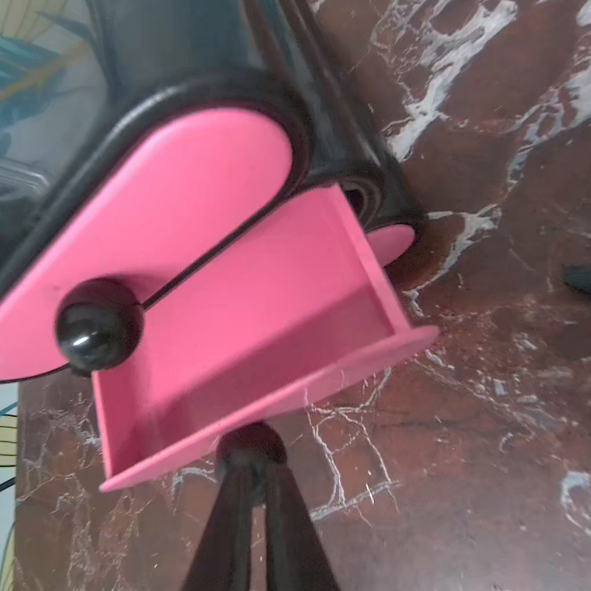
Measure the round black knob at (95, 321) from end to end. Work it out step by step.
True size ≈ 2.9 cm
Edge pixels: (73, 290), (124, 361)
Apparent size = √((124 − 73)² + (361 − 290)²) = 87 px
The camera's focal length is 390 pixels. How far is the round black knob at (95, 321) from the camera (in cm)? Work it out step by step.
Depth = focal length × true size / apparent size = 390 × 2.9 / 87 = 13.0 cm
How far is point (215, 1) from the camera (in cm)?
11.1
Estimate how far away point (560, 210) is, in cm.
18.8
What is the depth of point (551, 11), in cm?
20.3
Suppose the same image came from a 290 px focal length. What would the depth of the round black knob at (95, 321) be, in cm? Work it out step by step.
Depth = focal length × true size / apparent size = 290 × 2.9 / 87 = 9.7 cm
